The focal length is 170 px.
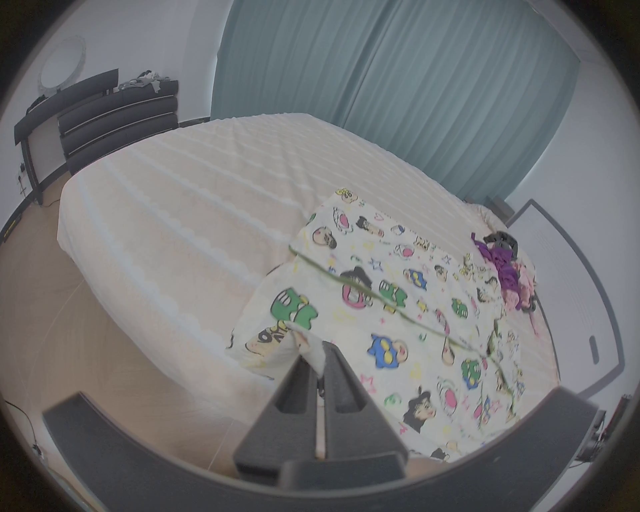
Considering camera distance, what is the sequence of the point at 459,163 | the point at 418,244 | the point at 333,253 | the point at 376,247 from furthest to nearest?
the point at 459,163 → the point at 418,244 → the point at 376,247 → the point at 333,253

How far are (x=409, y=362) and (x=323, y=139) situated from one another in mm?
820

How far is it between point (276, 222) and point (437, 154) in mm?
1632

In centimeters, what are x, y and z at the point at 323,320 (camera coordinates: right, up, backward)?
(0.4, -6.7, -17.6)

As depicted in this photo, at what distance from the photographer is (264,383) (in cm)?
12.6

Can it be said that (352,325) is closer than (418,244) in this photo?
Yes

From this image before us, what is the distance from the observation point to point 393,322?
20.4 centimetres

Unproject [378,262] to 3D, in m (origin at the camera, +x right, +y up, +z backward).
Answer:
(0.095, -0.009, -0.272)

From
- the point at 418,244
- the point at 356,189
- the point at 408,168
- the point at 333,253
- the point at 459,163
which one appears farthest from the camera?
the point at 459,163

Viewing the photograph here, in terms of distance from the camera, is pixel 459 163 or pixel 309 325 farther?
pixel 459 163

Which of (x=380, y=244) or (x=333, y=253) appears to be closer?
(x=333, y=253)

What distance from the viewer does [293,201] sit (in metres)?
0.300

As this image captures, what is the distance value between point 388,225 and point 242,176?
0.320 m

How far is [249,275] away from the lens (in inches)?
7.30

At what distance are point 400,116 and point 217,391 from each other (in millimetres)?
1757

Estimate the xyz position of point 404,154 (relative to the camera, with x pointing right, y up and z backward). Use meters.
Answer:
(0.740, 0.883, -1.277)

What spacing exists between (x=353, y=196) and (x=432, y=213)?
38.2cm

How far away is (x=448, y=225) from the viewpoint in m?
0.552

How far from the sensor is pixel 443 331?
22.4 cm

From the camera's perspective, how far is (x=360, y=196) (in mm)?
407

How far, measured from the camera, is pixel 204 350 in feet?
0.416

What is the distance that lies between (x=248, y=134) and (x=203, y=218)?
1.398ft

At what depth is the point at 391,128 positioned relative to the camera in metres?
1.176
